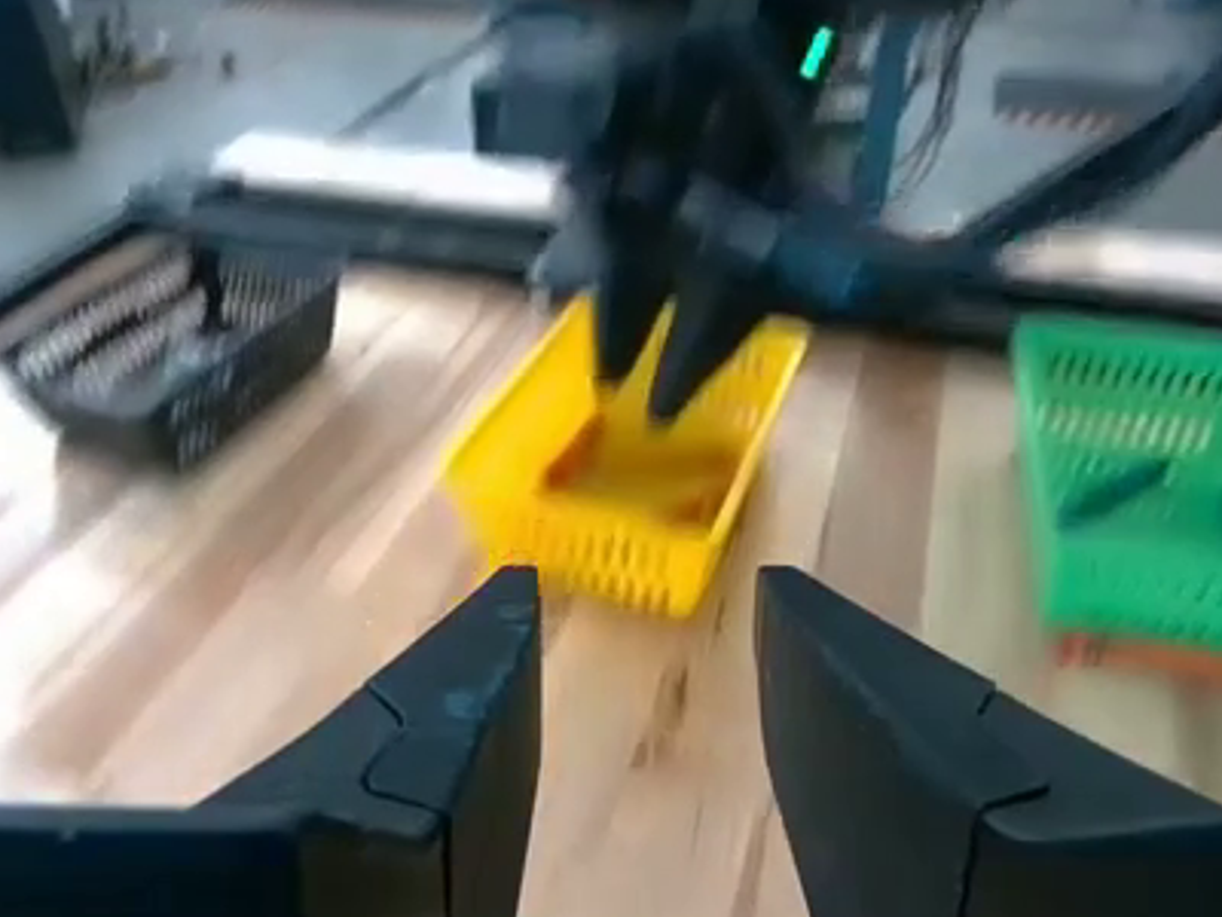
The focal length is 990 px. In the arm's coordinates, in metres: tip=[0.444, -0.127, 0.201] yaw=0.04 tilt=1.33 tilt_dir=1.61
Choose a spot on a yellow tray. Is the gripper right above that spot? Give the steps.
Yellow tray: at (606, 548)
Where the gripper would land: below the picture
Offset right in the picture: about 0.001 m
Offset up in the picture: about 0.205 m
Picture right, in the arm's axes = (cos(yaw), sin(yaw)) = (cos(0.04), sin(0.04)) = (0.999, 0.040)
Picture up, in the arm's axes = (-sin(yaw), cos(yaw)) = (-0.040, 0.999)
Move = offset right * picture right + offset up * picture up = 0.001 * (0.999, 0.040) + 0.205 * (-0.040, 0.999) = (-0.007, 0.205) m
New position = tip + move = (0.444, -0.127) + (-0.007, 0.205) = (0.437, 0.078) m
Distance to move = sqrt((-0.007)^2 + 0.205^2) = 0.205 m
Lined up (within 0.02 m)? 0.205 >= 0.02, so no
